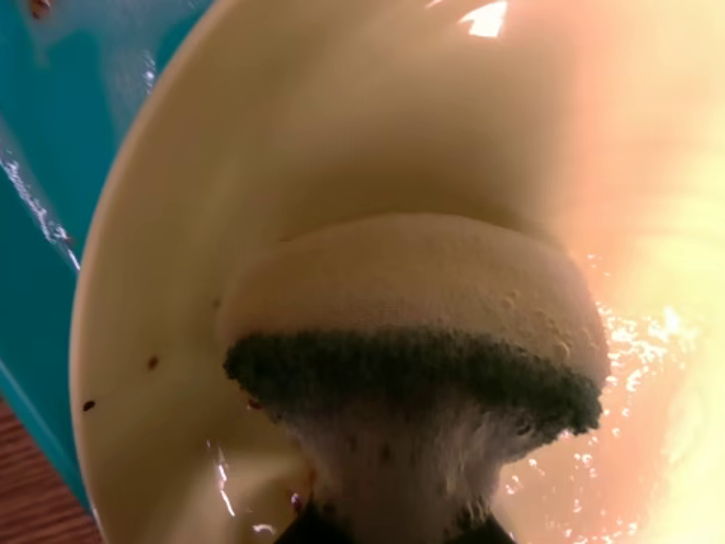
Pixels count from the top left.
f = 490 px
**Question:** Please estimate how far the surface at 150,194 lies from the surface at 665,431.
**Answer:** I get 98 millimetres.

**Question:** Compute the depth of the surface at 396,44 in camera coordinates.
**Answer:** Somewhere near 69 millimetres.

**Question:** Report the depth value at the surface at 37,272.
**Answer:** The surface at 37,272 sits about 90 millimetres away.

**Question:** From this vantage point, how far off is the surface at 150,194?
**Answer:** The surface at 150,194 sits about 76 millimetres away.

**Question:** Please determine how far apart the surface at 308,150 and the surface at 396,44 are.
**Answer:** approx 20 millimetres

